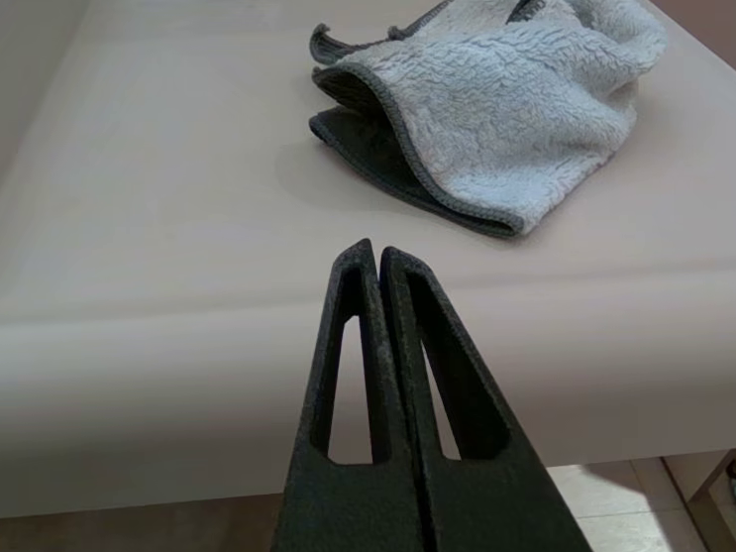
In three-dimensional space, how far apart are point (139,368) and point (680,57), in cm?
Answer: 33.3 cm
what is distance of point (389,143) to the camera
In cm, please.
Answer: 27.9 cm
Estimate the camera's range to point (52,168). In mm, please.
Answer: 278 mm
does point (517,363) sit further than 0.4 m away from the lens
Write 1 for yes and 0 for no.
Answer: 0
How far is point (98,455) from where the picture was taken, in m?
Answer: 0.207 m
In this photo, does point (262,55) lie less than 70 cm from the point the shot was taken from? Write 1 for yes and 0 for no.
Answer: 1
